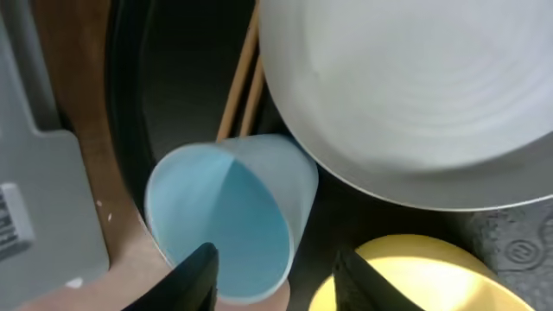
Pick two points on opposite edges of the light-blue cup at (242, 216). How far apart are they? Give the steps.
Physical size ≈ 7.5 cm
Endpoints: (146, 183), (301, 237)
Size in pixels = √((301 − 146)² + (237 − 183)²) = 164 px
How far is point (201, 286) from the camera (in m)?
0.08
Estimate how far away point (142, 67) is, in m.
0.22
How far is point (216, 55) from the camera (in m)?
0.20
